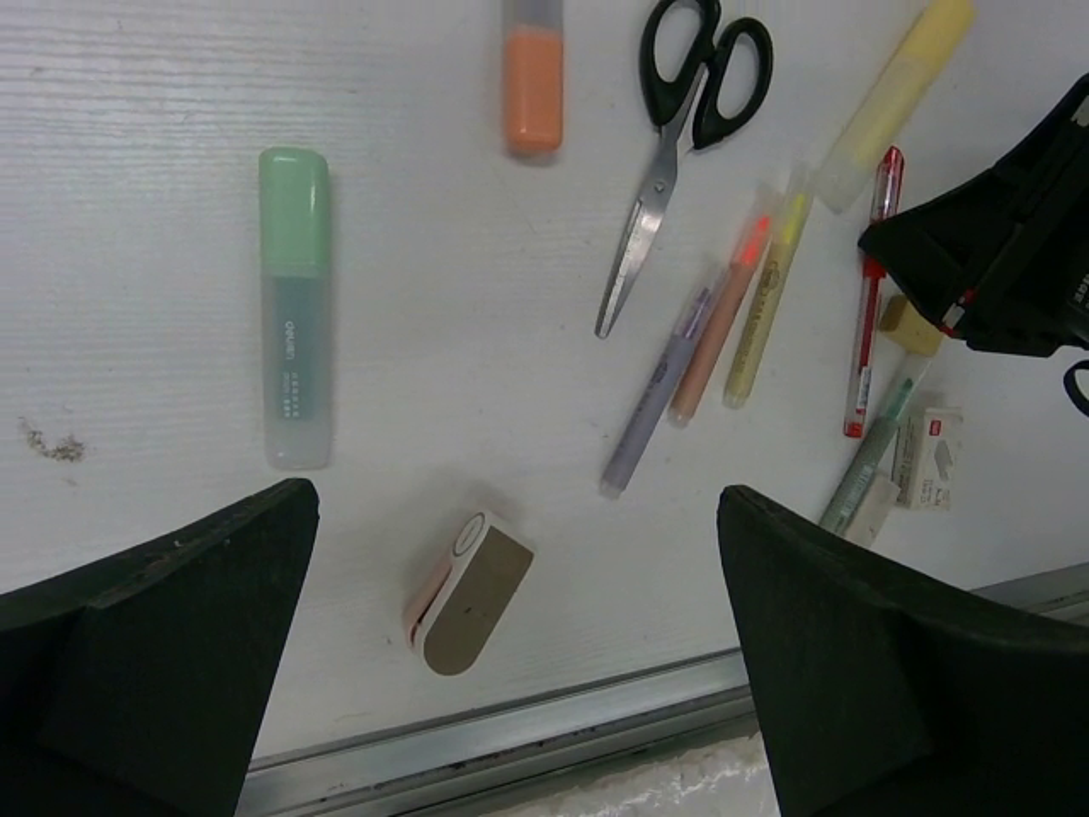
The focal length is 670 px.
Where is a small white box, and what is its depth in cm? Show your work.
Pixel: (928, 446)
Edges: (923, 507), (931, 407)
Size in the image = sqrt((931 - 923)^2 + (507 - 407)^2) = 100 px
Physical size: about 5.5 cm
Distance = focal length * physical size / size in the image = 670 * 5.5 / 100 = 36.9 cm
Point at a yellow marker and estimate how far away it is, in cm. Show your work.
Pixel: (792, 220)
Edges: (731, 405), (808, 169)
Size in the image = sqrt((808 - 731)^2 + (405 - 169)^2) = 248 px
Physical size: about 12.2 cm
Distance = focal length * physical size / size in the image = 670 * 12.2 / 248 = 33.0 cm
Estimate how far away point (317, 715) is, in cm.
28.3
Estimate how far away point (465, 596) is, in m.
0.259
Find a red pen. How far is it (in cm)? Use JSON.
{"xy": [890, 174], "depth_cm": 33.3}
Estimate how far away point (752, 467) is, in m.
0.337
